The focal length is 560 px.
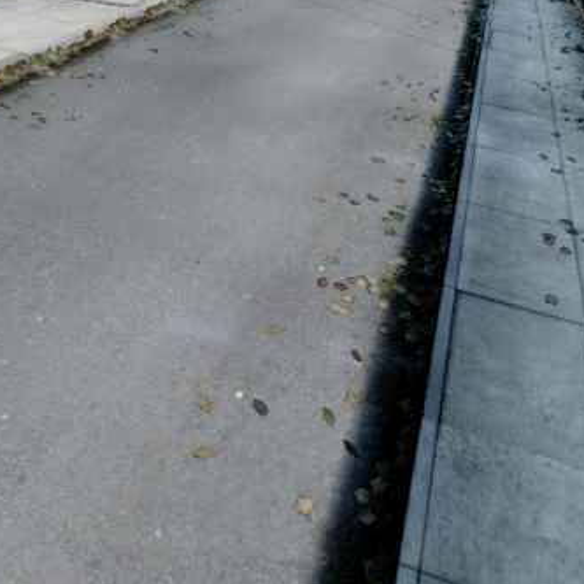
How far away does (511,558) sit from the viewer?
154 inches

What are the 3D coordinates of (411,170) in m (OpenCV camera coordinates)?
(1.79, -1.84, 8.17)

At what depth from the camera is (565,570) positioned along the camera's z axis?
3884 millimetres

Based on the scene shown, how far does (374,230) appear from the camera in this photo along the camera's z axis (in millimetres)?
6932

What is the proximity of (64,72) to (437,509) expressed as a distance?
9.12 metres

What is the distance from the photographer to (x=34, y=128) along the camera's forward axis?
7.98 m

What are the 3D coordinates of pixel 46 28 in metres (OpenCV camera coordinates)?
(-4.74, -5.12, 10.53)

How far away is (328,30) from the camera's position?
13.0m

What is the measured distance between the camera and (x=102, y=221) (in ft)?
21.4

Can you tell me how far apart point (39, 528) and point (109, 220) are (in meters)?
3.56

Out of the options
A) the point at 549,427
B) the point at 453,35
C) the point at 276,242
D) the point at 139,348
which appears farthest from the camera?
the point at 453,35

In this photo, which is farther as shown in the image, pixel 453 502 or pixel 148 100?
pixel 148 100

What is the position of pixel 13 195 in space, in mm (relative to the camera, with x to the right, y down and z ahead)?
(-3320, -1187, 6738)

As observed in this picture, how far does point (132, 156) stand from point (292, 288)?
3324 millimetres

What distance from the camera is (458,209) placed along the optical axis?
712 centimetres

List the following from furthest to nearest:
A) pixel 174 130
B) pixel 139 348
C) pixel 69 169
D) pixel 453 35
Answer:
pixel 453 35 → pixel 174 130 → pixel 69 169 → pixel 139 348

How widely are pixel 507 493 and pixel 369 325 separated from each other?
6.60 feet

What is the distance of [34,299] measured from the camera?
553 cm

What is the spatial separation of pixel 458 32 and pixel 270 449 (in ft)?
43.9

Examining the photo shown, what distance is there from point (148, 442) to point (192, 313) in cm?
144

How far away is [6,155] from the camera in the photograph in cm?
739

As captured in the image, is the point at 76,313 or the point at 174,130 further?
the point at 174,130
